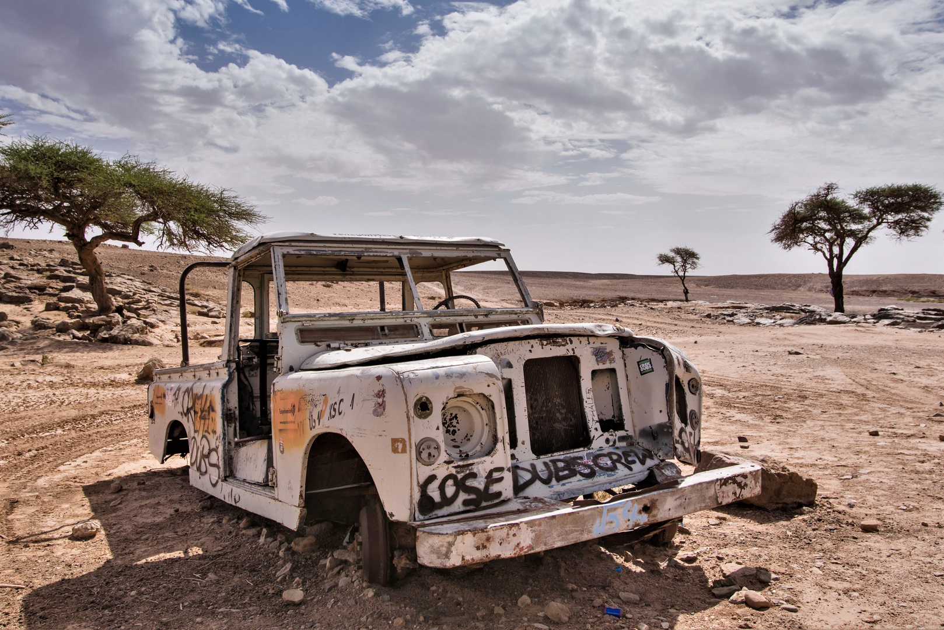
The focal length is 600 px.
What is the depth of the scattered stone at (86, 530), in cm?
418.4
